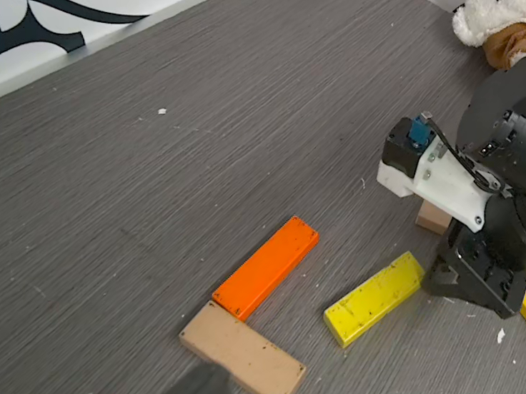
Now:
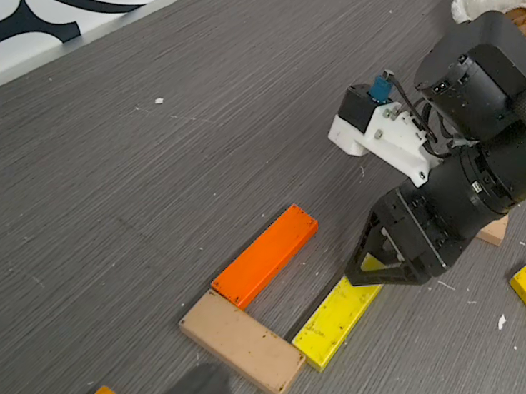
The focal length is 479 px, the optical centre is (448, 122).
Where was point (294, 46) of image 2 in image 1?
[297, 58]
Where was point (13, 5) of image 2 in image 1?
[20, 15]
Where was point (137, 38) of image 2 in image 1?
[141, 49]
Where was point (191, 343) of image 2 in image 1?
[191, 354]
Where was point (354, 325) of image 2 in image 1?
[354, 337]
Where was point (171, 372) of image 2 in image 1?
[171, 383]
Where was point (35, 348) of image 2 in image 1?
[35, 358]
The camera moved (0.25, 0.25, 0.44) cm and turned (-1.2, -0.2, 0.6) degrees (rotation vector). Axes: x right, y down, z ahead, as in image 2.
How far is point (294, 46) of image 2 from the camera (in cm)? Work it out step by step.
In image 1: (297, 58)
Lens distortion: small
With the camera's turn undone = (297, 58) rotated by (1.2, 0.2, -0.6) degrees = (298, 49)
Disparity in x = 298 - 294 = 4 px, too small to triangulate
Depth by eye ≈ 58.7 cm
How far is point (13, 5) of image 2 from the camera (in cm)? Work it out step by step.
In image 1: (20, 15)
Lens distortion: small, but non-square pixels can throw off triangulation
Depth by eye ≈ 46.3 cm
